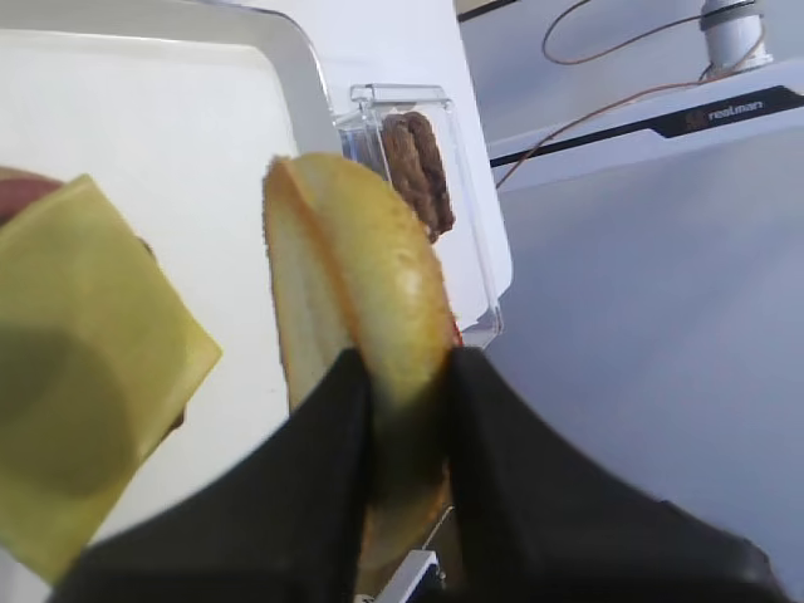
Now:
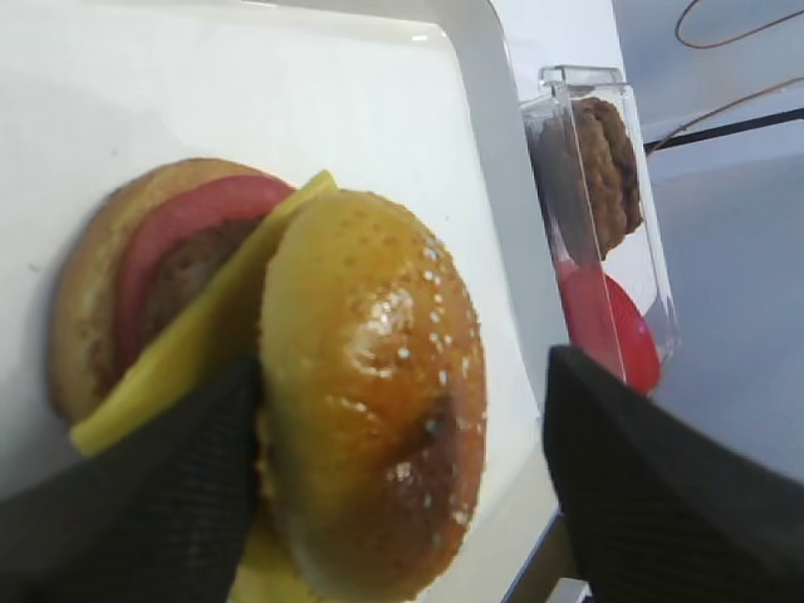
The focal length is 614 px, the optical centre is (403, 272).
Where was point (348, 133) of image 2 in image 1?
[152, 142]
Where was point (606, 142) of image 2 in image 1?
[416, 151]
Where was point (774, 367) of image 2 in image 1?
[650, 356]
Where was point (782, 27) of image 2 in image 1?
[642, 45]
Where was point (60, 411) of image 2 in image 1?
out of view
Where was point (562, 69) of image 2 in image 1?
[372, 88]
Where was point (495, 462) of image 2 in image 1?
hidden
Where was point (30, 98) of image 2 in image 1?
out of view
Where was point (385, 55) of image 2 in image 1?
[194, 73]
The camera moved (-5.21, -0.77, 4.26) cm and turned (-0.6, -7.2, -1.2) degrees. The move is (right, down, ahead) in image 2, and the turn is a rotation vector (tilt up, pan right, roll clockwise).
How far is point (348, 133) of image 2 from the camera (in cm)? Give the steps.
Same point in image 1: (152, 142)
Lens distortion: small
Without the rotation = (152, 142) rotated by (0.6, 7.2, 1.2) degrees = (240, 137)
Parallax in x = 240 - 348 = -108 px
Pixels from centre = 240 - 403 = -163 px
Depth = (focal length × move right - pixels from centre × move ahead) / parallax = (614 × (-5.21) - (-163) × 4.26) / (-108) = (-3198.94 - (-694.38)) / (-108) = -2504.56 / (-108) = 23.2 cm
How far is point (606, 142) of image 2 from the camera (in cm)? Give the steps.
Same point in image 1: (416, 151)
Lens distortion: small
Without the rotation = (416, 151) rotated by (0.6, 7.2, 1.2) degrees = (497, 144)
Parallax in x = 497 - 606 = -109 px
Pixels from centre = 497 - 403 = 94 px
Depth = (focal length × move right - pixels from centre × move ahead) / parallax = (614 × (-5.21) - 94 × 4.26) / (-109) = (-3198.94 - 400.44) / (-109) = -3599.38 / (-109) = 33.0 cm
